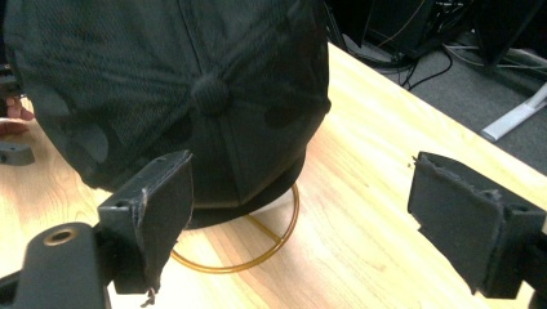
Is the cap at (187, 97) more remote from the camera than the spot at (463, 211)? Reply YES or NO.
YES
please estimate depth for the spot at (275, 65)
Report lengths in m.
approximately 0.132m
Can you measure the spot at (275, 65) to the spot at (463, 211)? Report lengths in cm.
approximately 9.6cm
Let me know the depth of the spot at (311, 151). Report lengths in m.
approximately 0.362m
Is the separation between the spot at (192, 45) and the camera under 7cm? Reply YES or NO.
NO
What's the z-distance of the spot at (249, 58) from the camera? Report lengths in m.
approximately 0.126m
